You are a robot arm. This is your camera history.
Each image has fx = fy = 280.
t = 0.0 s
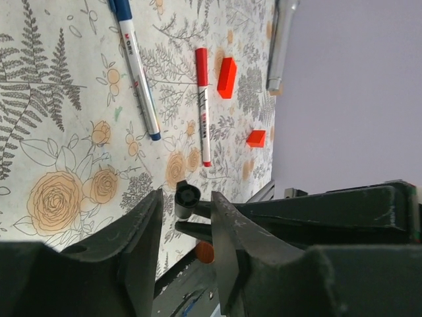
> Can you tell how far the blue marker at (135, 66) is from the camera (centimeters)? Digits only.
21.9
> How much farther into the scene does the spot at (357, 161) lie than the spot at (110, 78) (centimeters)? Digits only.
51.1
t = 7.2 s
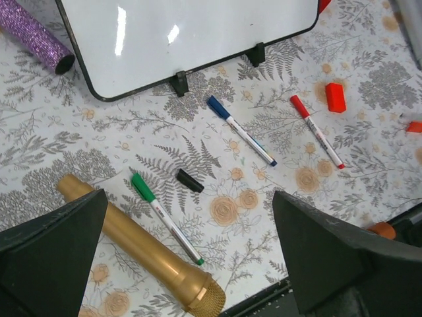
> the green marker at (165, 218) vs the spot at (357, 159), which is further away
spot at (357, 159)
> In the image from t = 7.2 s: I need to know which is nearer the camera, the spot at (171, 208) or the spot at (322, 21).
spot at (171, 208)
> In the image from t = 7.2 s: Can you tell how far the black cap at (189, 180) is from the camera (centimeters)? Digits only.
37.9
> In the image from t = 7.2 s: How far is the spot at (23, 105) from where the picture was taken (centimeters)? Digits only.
35.0
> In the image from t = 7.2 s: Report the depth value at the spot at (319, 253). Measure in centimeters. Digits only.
9.6
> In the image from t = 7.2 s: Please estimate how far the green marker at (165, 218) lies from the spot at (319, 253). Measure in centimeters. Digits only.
27.7
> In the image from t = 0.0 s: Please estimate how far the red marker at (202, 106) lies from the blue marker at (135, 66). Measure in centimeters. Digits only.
13.0
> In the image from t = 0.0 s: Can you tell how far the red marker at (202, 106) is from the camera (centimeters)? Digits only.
33.9
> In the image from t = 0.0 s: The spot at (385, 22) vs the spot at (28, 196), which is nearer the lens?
spot at (28, 196)
